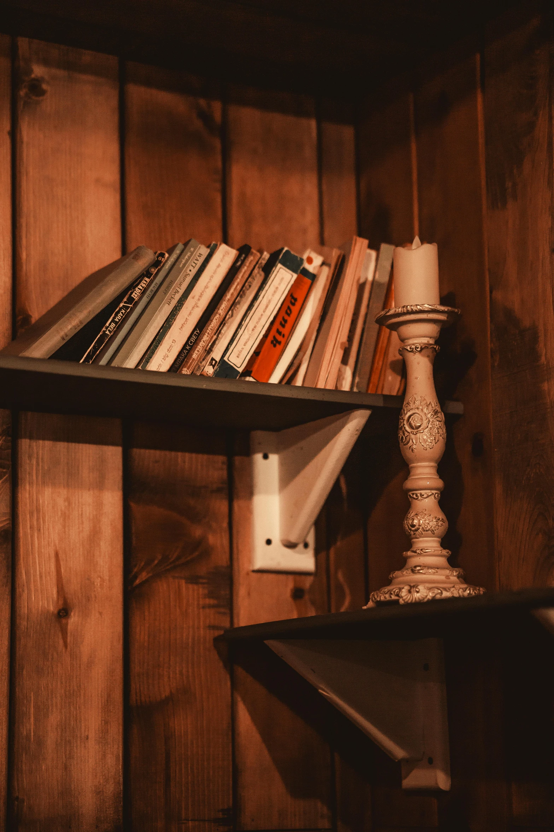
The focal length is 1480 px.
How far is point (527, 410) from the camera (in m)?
1.76
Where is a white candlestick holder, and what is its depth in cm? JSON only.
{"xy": [423, 463], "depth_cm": 171.5}
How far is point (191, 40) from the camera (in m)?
1.93
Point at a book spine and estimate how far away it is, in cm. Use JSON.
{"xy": [91, 303], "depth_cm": 169.1}
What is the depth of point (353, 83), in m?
2.07
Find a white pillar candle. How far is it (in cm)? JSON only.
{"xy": [416, 274], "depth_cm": 173.6}
